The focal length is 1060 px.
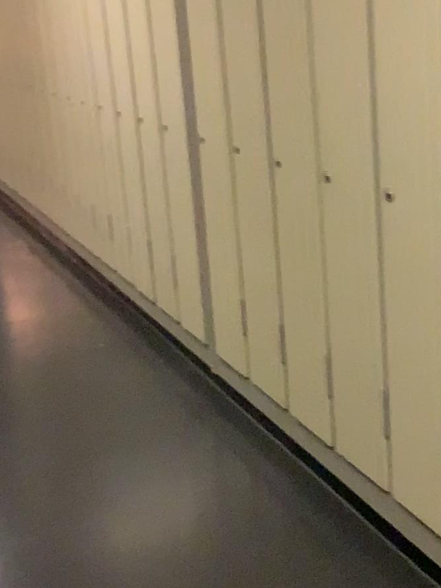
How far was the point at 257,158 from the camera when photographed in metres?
3.14

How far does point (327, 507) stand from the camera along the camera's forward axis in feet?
9.80

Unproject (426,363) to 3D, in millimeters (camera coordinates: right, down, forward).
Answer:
(466, 156, 2377)

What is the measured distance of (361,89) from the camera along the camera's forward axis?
2431mm

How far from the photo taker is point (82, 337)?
4.62 m

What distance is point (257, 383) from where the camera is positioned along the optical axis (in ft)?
11.5

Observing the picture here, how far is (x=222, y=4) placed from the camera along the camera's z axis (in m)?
3.18

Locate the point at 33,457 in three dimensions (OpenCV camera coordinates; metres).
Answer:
(-0.60, 0.52, 3.49)

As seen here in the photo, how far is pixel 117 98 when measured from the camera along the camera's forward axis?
14.4 feet

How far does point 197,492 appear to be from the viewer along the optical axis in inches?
124

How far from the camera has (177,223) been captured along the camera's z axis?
3.95 m
